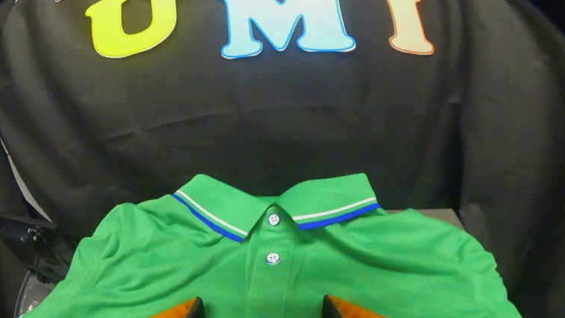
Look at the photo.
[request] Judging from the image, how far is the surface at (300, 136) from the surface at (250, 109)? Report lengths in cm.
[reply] Around 16.2 centimeters.
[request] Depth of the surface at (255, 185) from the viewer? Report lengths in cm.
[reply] Close to 72.6 centimeters.
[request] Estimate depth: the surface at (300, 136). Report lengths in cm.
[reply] 67.3 centimeters from the camera.
